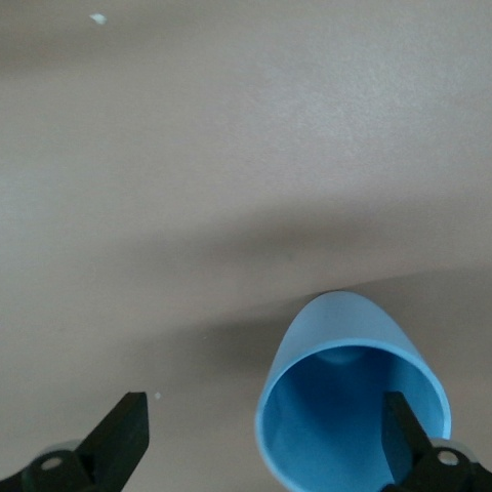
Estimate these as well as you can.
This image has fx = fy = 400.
How much distance separates the camera from the blue cup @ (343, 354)? Answer in a sentence. The distance from the camera to the blue cup comes out to 265mm.
Side of the blue cup with respect to the end effector: left or right? Answer in a sentence. The side of the gripper that the blue cup is on is the right.
